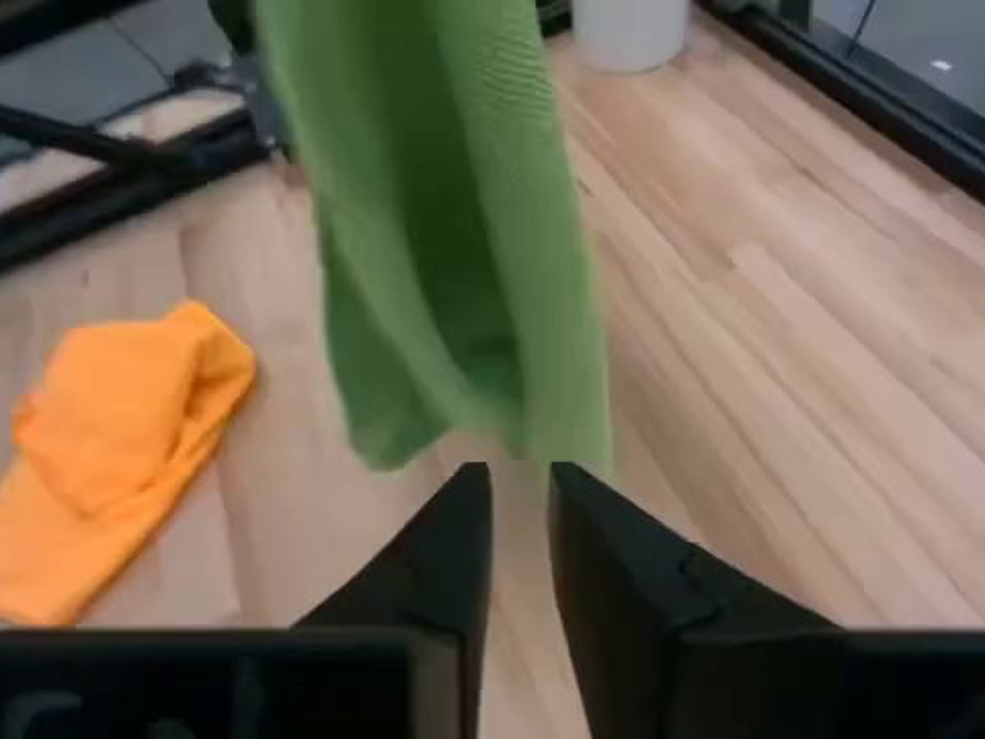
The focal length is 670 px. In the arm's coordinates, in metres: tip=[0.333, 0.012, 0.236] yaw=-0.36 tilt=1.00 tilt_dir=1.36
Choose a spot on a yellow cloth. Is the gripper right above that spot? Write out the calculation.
Yellow cloth: at (122, 419)
Spot straight below the gripper: (599, 719)
Offset right in the image ≈ -0.290 m
Offset up in the image ≈ 0.180 m
Image right, in the arm's axes = (cos(yaw), sin(yaw)) = (cos(-0.36), sin(-0.36)) = (0.936, -0.352)
Image up, in the arm's axes = (-sin(yaw), cos(yaw)) = (0.352, 0.936)
Move = offset right × image right + offset up × image up = -0.290 × (0.936, -0.352) + 0.180 × (0.352, 0.936) = (-0.208, 0.271) m
Target = tip + move = (0.333, 0.012) + (-0.208, 0.271) = (0.125, 0.283) m
Length of the move = √((-0.208)² + 0.271²) = 0.342 m
Lined up (within 0.02 m)? 0.342 ≥ 0.02, so no
